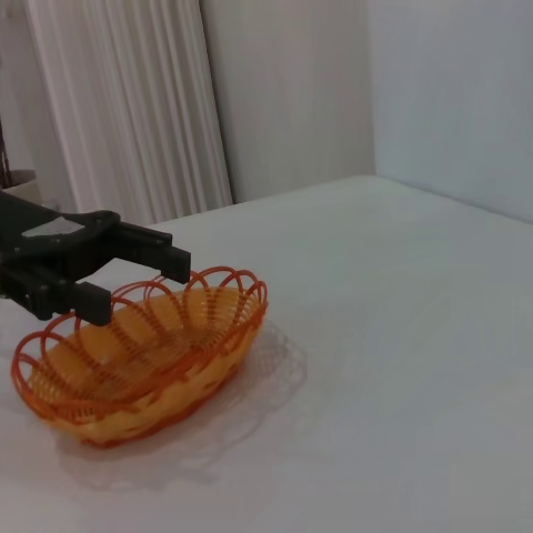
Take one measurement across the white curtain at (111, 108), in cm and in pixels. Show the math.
True span ≈ 46.5 cm
Opposite edges: (55, 118), (213, 91)
Span in pixels = √((213 − 55)² + (118 − 91)²) = 160 px
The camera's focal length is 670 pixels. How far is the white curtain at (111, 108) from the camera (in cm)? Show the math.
Depth = focal length × true span ÷ span in pixels = 670 × 46.5 ÷ 160 = 194.7 cm
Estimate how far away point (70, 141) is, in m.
1.764
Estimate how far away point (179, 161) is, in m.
1.978
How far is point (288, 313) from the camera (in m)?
0.529
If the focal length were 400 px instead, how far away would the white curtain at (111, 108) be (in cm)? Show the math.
Depth = focal length × true span ÷ span in pixels = 400 × 46.5 ÷ 160 = 116.2 cm
